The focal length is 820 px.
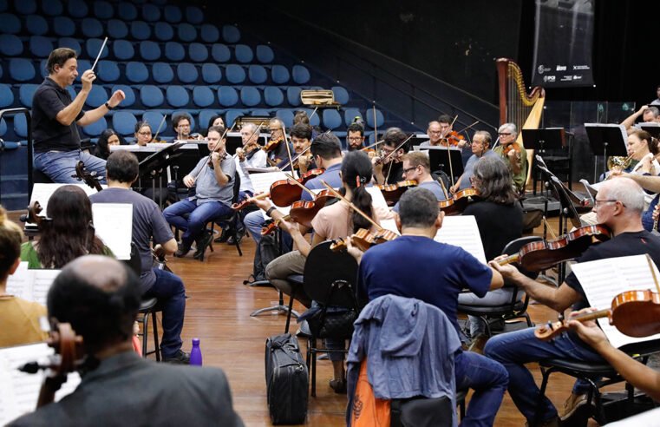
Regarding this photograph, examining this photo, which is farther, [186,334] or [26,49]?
[26,49]

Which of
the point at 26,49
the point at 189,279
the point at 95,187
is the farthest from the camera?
the point at 26,49

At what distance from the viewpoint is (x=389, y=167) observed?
7473 mm

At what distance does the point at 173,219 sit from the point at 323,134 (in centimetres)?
283

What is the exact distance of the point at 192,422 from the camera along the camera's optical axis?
5.47 ft

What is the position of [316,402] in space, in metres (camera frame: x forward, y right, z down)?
(4.45, -0.07, 1.03)

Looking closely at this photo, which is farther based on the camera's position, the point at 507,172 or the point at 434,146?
the point at 434,146

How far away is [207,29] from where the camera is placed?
540 inches

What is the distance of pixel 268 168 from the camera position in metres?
7.88

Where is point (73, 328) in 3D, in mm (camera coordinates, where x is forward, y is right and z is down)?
(1634, -514, 230)

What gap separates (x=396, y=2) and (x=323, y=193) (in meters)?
9.48

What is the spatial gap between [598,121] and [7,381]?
10.7 m

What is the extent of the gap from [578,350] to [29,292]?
91.0 inches

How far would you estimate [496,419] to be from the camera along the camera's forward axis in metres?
4.20

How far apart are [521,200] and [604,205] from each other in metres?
4.34

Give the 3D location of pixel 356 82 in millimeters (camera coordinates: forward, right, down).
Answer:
(14211, 468, -2288)

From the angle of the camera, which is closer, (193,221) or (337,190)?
(337,190)

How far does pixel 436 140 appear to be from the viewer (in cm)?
881

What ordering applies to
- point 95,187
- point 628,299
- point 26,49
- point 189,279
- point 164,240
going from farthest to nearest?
point 26,49 > point 189,279 > point 95,187 > point 164,240 > point 628,299

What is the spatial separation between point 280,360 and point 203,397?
2491 millimetres

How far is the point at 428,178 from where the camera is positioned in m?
5.79

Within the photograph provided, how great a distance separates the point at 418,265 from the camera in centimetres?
321

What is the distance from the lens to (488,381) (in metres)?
3.46
